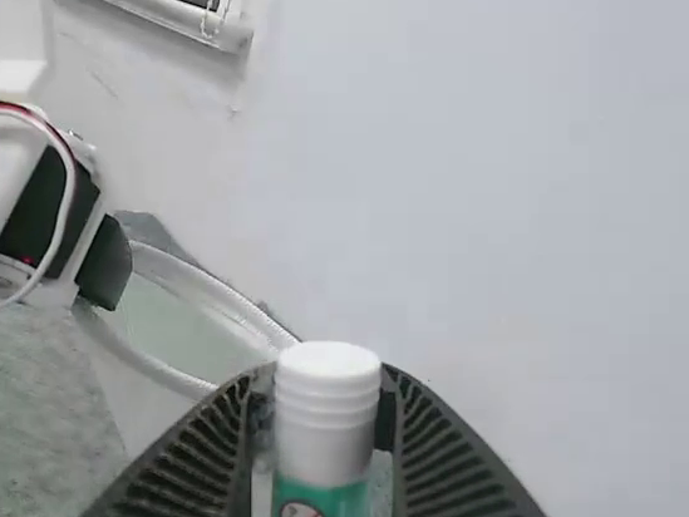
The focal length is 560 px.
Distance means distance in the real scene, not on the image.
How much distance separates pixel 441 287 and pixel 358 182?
0.13m

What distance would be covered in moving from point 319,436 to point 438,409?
0.079ft

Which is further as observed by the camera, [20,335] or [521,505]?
[20,335]

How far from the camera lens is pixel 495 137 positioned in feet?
1.52

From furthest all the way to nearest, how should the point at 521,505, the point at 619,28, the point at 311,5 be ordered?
the point at 311,5, the point at 619,28, the point at 521,505

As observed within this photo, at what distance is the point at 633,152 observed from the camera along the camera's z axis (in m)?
0.40

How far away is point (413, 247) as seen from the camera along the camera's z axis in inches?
20.85

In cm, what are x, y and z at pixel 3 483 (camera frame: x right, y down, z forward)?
(-21.4, 14.1, 35.9)

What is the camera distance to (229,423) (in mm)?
102

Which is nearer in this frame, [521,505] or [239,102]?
[521,505]

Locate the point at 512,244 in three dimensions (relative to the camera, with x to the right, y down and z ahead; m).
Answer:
(0.141, -0.012, 0.471)

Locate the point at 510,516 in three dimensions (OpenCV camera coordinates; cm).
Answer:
(2.4, 3.7, 8.1)

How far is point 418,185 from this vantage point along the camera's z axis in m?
0.51

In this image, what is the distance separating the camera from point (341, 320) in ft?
2.02

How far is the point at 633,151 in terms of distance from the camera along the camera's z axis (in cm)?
40.4

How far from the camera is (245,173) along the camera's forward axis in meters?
0.64

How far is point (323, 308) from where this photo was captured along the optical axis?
24.81 inches

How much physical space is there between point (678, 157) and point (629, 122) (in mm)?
41

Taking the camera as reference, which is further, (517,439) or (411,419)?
(517,439)

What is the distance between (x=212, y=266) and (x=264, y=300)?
0.09 m

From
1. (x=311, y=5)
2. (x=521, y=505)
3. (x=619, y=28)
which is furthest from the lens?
(x=311, y=5)

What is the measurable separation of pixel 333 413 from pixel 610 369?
0.41m

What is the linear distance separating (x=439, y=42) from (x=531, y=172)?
136mm
